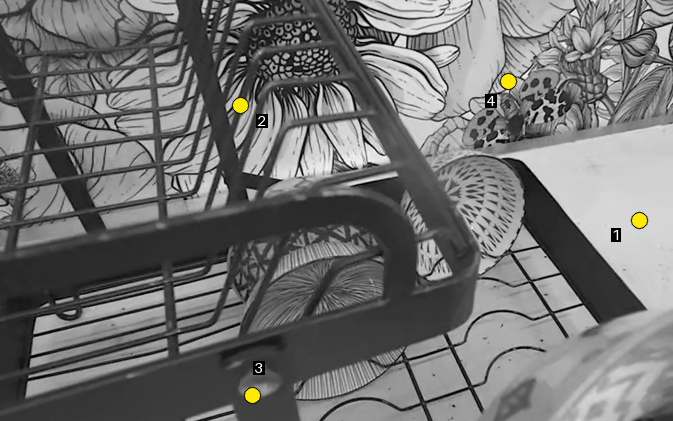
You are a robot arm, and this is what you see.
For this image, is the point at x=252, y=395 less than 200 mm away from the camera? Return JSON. {"estimate": true}
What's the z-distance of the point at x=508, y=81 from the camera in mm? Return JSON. {"estimate_mm": 571}
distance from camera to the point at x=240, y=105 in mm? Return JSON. {"estimate_mm": 522}
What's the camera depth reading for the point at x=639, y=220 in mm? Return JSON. {"estimate_mm": 477}
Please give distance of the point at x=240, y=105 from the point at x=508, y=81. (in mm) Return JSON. {"estimate_mm": 294}
